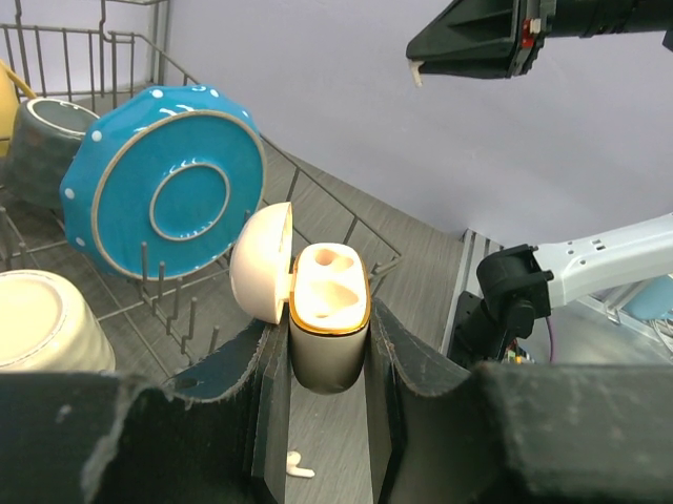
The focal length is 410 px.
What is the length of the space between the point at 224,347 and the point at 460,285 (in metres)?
0.607

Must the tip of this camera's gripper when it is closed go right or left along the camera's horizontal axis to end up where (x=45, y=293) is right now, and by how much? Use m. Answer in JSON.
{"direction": "left", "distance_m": 0.186}

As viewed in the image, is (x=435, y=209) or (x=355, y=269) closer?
(x=355, y=269)

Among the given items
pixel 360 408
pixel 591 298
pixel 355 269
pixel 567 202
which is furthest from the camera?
pixel 591 298

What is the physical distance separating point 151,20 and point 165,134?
0.636m

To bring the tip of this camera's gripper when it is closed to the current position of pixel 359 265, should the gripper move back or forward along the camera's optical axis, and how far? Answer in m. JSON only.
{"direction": "back", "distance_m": 0.021}

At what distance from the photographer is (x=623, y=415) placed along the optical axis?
32 mm

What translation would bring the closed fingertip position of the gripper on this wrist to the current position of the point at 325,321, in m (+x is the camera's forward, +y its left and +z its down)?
(-0.042, 0.000, -0.001)

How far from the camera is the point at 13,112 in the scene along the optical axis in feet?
1.458

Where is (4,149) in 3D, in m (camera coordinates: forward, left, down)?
(0.442, 0.361, -0.114)

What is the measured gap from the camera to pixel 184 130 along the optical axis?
0.326 metres

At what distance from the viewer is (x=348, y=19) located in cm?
69.5

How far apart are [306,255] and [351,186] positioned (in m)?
0.682

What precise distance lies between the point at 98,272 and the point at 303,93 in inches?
20.07

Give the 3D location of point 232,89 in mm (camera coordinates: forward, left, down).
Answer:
(828, 211, -332)

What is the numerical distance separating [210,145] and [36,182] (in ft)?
0.643

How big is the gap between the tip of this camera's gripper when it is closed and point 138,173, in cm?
24.0

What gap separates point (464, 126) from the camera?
713 millimetres

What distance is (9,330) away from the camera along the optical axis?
245 mm

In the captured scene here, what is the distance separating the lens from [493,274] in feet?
1.573

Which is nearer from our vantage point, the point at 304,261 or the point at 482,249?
the point at 304,261

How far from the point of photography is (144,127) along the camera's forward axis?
301 millimetres

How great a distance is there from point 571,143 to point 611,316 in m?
0.332

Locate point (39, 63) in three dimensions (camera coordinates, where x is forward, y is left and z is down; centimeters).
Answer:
(56.0, 40.9, -26.2)

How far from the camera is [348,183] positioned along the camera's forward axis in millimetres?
839

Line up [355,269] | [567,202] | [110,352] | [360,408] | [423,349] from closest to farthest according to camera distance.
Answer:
1. [423,349]
2. [355,269]
3. [110,352]
4. [360,408]
5. [567,202]

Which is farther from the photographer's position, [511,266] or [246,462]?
[511,266]
